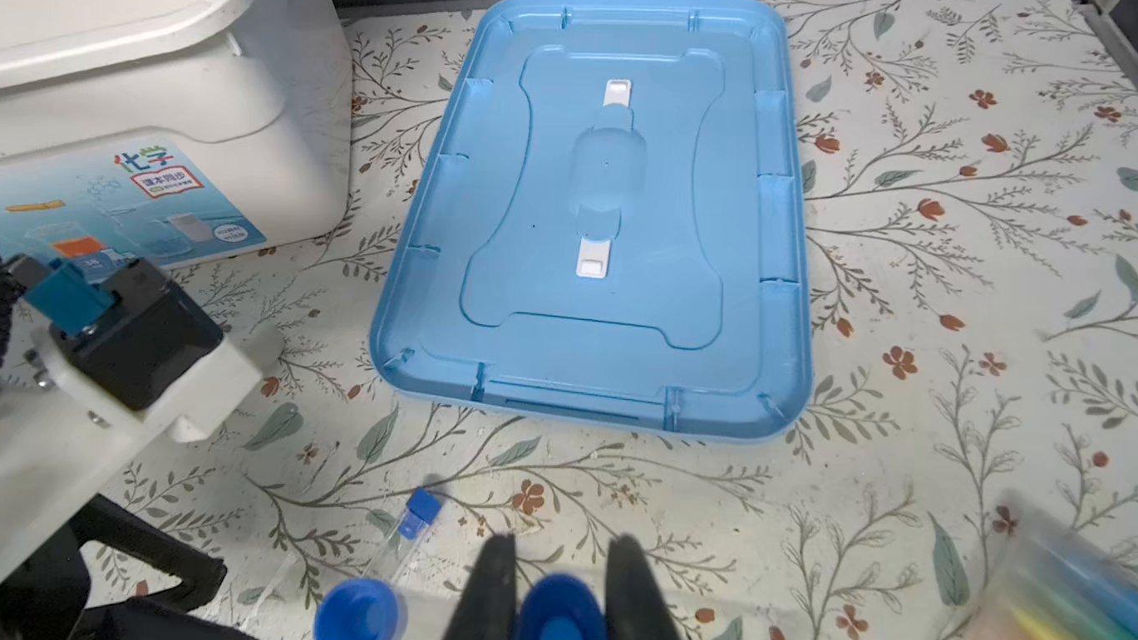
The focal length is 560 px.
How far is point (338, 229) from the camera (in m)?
0.39
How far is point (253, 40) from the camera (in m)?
0.27
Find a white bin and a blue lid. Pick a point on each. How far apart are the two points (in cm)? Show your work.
White bin: pixel (64, 7), depth ≈ 40.9 cm
Blue lid: pixel (596, 288), depth ≈ 33.7 cm
Gap across the image ≈ 42.8 cm
Depth gap = 40.9 - 33.7 = 7.2 cm
Total distance = √(gap across the image² + depth gap²) = √(42.8² + 7.2²) = 43.4 cm
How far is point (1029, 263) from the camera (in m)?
0.32
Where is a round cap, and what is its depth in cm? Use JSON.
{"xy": [357, 617], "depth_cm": 12.0}
